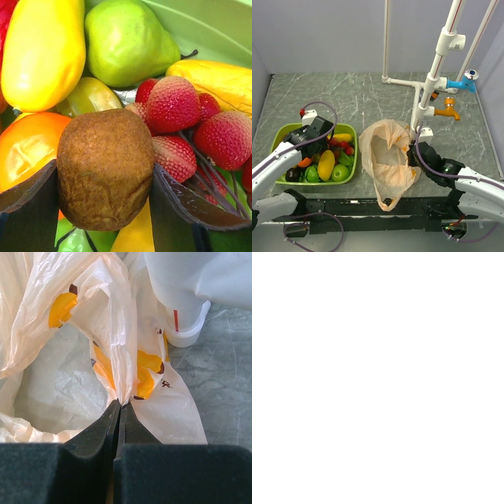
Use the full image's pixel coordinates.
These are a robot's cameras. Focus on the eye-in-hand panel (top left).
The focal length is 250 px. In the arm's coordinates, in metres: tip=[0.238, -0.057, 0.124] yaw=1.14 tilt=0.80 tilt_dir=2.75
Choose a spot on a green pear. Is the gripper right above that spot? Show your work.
Green pear: pixel (128, 39)
Spot straight below the gripper: (108, 166)
Error right in the picture ≈ 0.011 m
Error up in the picture ≈ 0.090 m
Picture right, in the arm's axes = (cos(yaw), sin(yaw)) = (cos(1.14), sin(1.14)) = (0.418, 0.909)
Picture up, in the arm's axes = (-sin(yaw), cos(yaw)) = (-0.909, 0.418)
Move = error right · picture right + error up · picture up = 0.011 · (0.418, 0.909) + 0.090 · (-0.909, 0.418) = (-0.077, 0.048) m
Target = tip + move = (0.238, -0.057) + (-0.077, 0.048) = (0.161, -0.009) m
Length of the move = √((-0.077)² + 0.048²) = 0.091 m
Lined up (within 0.02 m)? 0.091 ≥ 0.02, so no
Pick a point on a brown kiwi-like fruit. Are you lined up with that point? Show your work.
Brown kiwi-like fruit: pixel (105, 167)
Spot straight below the gripper: (108, 166)
Error right in the picture ≈ 0.002 m
Error up in the picture ≈ 0.006 m
Picture right, in the arm's axes = (cos(yaw), sin(yaw)) = (cos(1.14), sin(1.14)) = (0.418, 0.909)
Picture up, in the arm's axes = (-sin(yaw), cos(yaw)) = (-0.909, 0.418)
Move = error right · picture right + error up · picture up = 0.002 · (0.418, 0.909) + 0.006 · (-0.909, 0.418) = (-0.005, 0.004) m
Target = tip + move = (0.238, -0.057) + (-0.005, 0.004) = (0.233, -0.053) m
Length of the move = √((-0.005)² + 0.004²) = 0.006 m
Lined up (within 0.02 m)? 0.006 < 0.02, so yes
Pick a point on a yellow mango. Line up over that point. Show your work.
Yellow mango: pixel (43, 51)
Spot straight below the gripper: (108, 166)
Error right in the picture ≈ -0.049 m
Error up in the picture ≈ 0.076 m
Picture right, in the arm's axes = (cos(yaw), sin(yaw)) = (cos(1.14), sin(1.14)) = (0.418, 0.909)
Picture up, in the arm's axes = (-sin(yaw), cos(yaw)) = (-0.909, 0.418)
Move = error right · picture right + error up · picture up = -0.049 · (0.418, 0.909) + 0.076 · (-0.909, 0.418) = (-0.090, -0.013) m
Target = tip + move = (0.238, -0.057) + (-0.090, -0.013) = (0.148, -0.070) m
Length of the move = √((-0.090)² + (-0.013)²) = 0.091 m
Lined up before moving (within 0.02 m)? 0.091 ≥ 0.02, so no
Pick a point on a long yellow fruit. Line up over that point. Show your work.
Long yellow fruit: pixel (241, 91)
Spot straight below the gripper: (108, 166)
Error right in the picture ≈ 0.104 m
Error up in the picture ≈ 0.052 m
Picture right, in the arm's axes = (cos(yaw), sin(yaw)) = (cos(1.14), sin(1.14)) = (0.418, 0.909)
Picture up, in the arm's axes = (-sin(yaw), cos(yaw)) = (-0.909, 0.418)
Move = error right · picture right + error up · picture up = 0.104 · (0.418, 0.909) + 0.052 · (-0.909, 0.418) = (-0.004, 0.116) m
Target = tip + move = (0.238, -0.057) + (-0.004, 0.116) = (0.234, 0.059) m
Length of the move = √((-0.004)² + 0.116²) = 0.116 m
Lined up before moving (within 0.02 m)? 0.116 ≥ 0.02, so no
